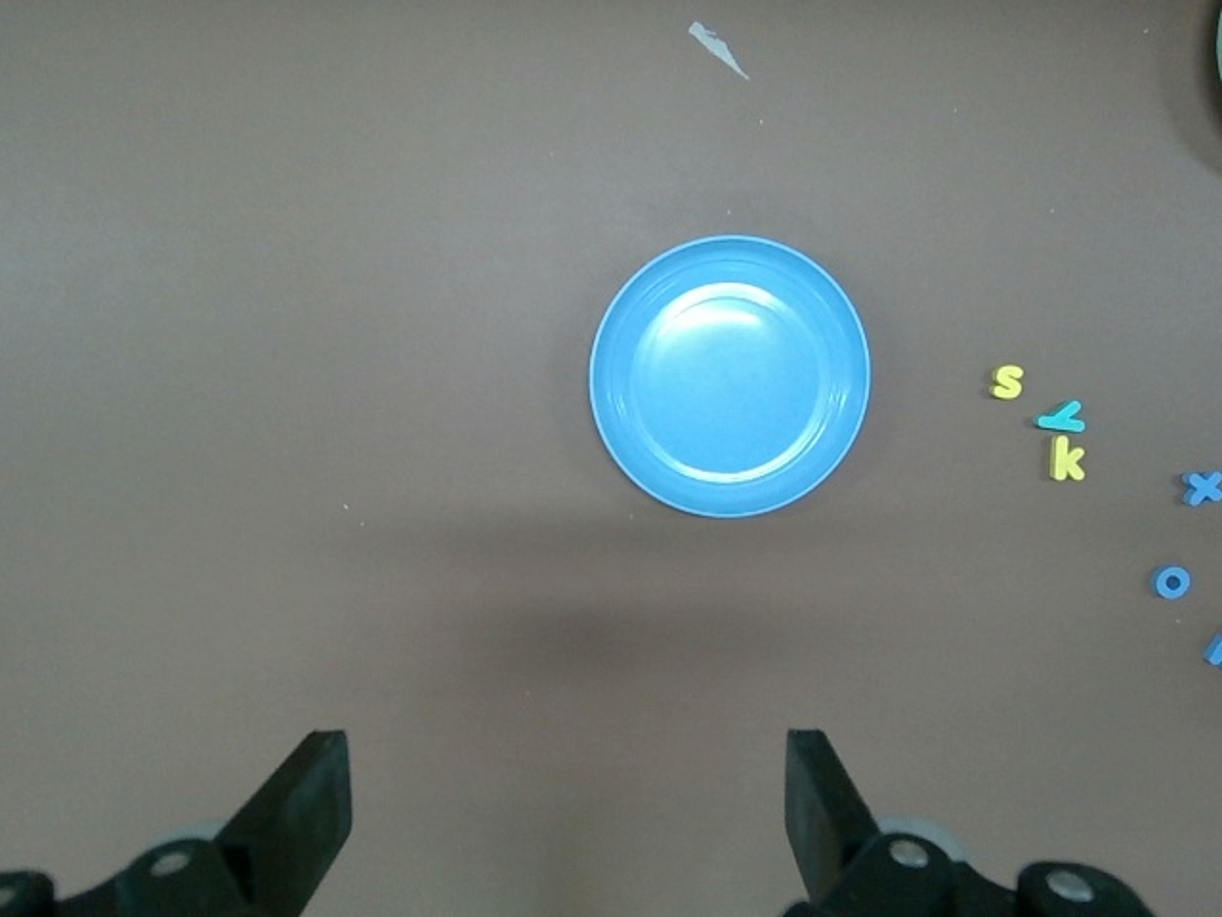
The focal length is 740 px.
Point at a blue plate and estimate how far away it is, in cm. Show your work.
Pixel: (732, 354)
Opposite edges: (590, 377), (869, 377)
Size in the image = 869 - 590 = 279 px
Real size ≈ 19.6 cm
Depth = focal length * real size / size in the image = 740 * 19.6 / 279 = 52.0 cm
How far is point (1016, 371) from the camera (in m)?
0.535
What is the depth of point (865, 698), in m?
0.574
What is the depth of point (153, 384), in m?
0.551
